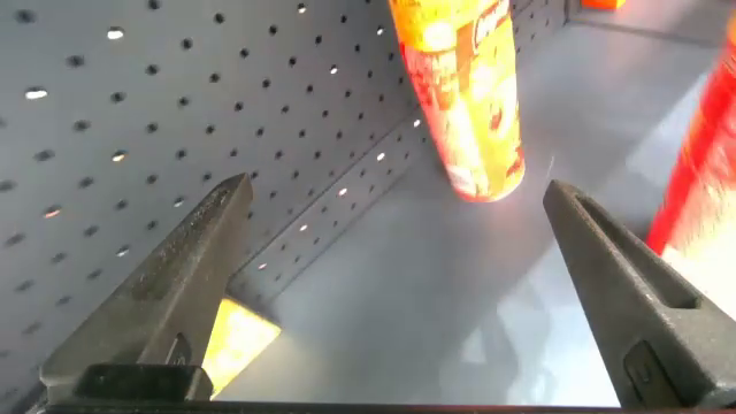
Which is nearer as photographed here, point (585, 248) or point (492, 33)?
point (585, 248)

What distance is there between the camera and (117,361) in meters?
0.065

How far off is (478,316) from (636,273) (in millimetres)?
206

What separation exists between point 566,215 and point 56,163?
25.5 centimetres

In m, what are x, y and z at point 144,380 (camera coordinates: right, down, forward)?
(-0.037, 0.028, 0.062)

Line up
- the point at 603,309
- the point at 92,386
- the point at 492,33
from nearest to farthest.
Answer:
the point at 92,386, the point at 603,309, the point at 492,33

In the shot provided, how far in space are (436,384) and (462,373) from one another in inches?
0.79

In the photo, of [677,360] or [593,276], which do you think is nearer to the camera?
[677,360]

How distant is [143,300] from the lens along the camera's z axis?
0.252 feet

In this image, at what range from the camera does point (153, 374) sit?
6.3 centimetres

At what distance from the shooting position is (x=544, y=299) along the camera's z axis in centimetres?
26.9

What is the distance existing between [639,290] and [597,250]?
1.7cm

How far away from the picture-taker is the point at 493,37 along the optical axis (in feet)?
0.742

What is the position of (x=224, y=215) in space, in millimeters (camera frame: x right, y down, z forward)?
(-40, 0, 105)

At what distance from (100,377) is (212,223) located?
4.5cm

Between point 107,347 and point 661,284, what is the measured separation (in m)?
0.112

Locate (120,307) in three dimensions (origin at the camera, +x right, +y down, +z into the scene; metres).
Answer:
(-0.050, 0.019, 0.075)

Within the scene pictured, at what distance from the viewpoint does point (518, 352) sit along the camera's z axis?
0.257m

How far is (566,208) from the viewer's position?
0.366 ft

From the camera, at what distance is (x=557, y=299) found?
26.7 cm

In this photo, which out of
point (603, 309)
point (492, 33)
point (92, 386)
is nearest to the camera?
point (92, 386)

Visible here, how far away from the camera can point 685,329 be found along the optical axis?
0.071 metres

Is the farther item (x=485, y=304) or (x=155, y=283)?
(x=485, y=304)
